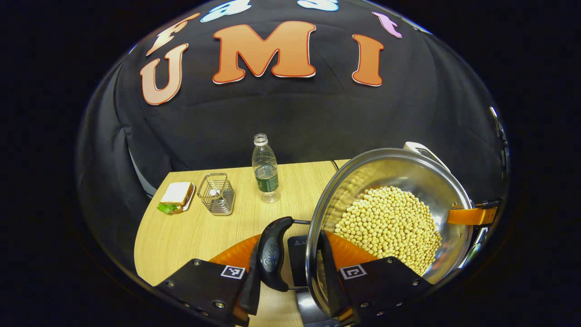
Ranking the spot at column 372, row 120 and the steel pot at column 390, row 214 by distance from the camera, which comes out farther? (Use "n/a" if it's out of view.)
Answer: I think the spot at column 372, row 120.
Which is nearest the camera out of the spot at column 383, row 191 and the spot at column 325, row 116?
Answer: Should be the spot at column 383, row 191.
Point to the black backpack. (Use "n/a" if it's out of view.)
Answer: n/a
